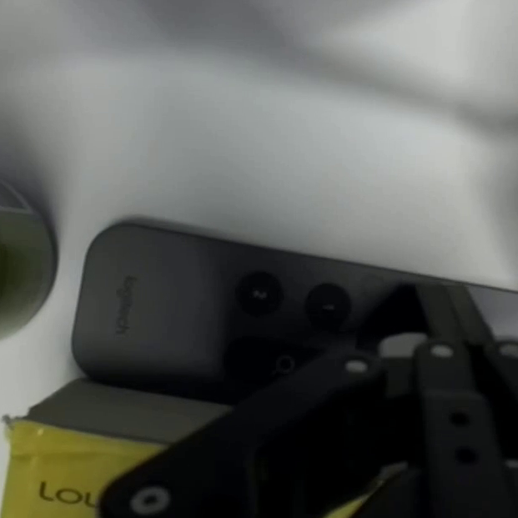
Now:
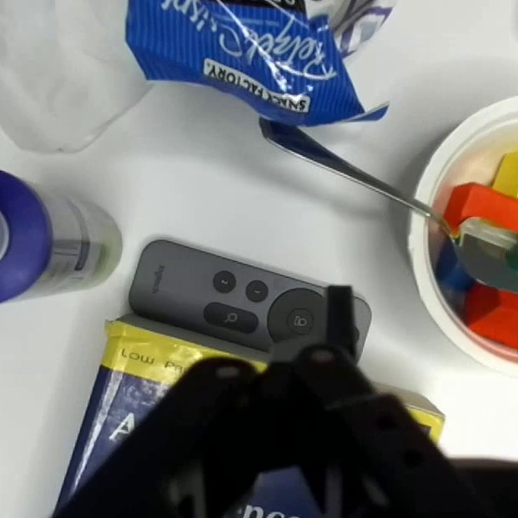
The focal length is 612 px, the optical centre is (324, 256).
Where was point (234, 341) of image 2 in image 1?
hidden
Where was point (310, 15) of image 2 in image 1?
out of view
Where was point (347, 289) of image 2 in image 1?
moved
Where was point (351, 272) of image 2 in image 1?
[514, 245]
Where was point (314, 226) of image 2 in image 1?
[430, 160]
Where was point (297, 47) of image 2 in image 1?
out of view
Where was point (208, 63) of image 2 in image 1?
out of view
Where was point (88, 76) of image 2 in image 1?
out of view
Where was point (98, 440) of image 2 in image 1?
out of view
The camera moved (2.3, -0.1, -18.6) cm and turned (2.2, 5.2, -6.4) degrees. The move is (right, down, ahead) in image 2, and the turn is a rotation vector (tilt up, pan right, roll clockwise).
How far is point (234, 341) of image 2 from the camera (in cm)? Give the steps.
In image 1: hidden, so can't triangulate
Estimated depth ≈ 36.0 cm
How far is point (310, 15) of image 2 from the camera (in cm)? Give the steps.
In image 1: out of view, so can't triangulate
Estimated depth ≈ 30.1 cm
